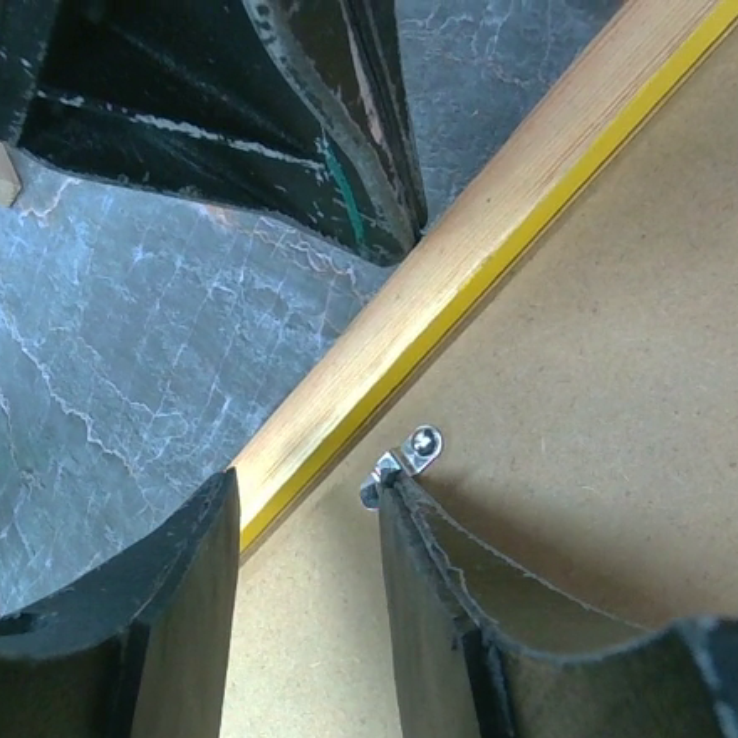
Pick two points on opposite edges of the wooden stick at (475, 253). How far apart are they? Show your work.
Actual size ~ 1.6 cm
Endpoints: (440, 221), (499, 275)
Size in the image = sqrt((499 - 440)**2 + (275 - 221)**2) = 80 px
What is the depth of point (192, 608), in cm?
9.0
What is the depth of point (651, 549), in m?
0.122
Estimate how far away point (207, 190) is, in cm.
14.0
